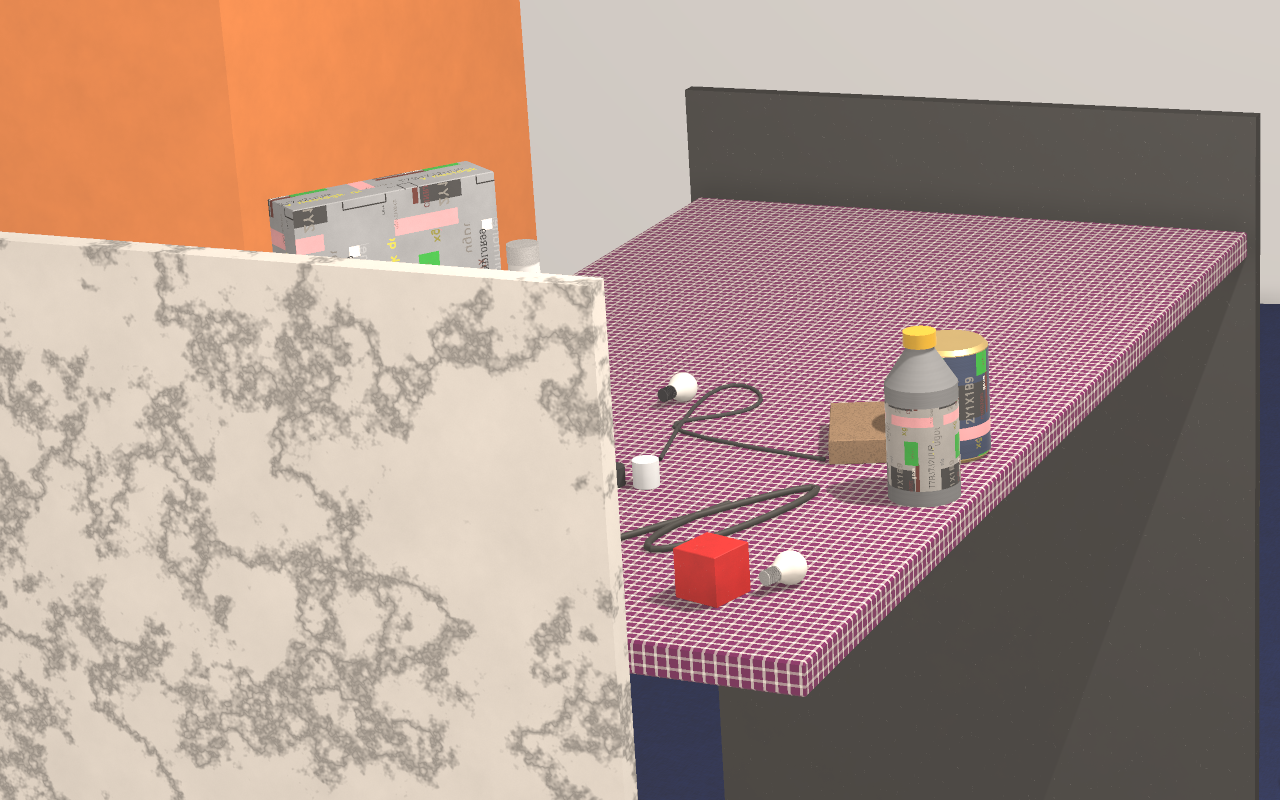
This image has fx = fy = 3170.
Determine the distance from the bulb at 785,569 to the surface at 324,237. I need it in metres.
0.53

Estimate depth: the cap at 646,472. I need it in metres.
2.91

Which of these is closer to the viewer: the surface at 334,534 or the bulb at 785,569?
surface at 334,534

Tell me the distance from the camera to the block at 712,569. I need it in metres.
2.63

The surface at 722,504 closer than 1 metre to the lens? Reply YES or NO.
NO

Estimate the distance from the camera to the surface at 731,609. I need it in metres.
2.63

camera to the surface at 746,568 distance pls
I need it in metres.
2.66

The block at 712,569 to the cap at 646,472, how far (metres)?
0.30

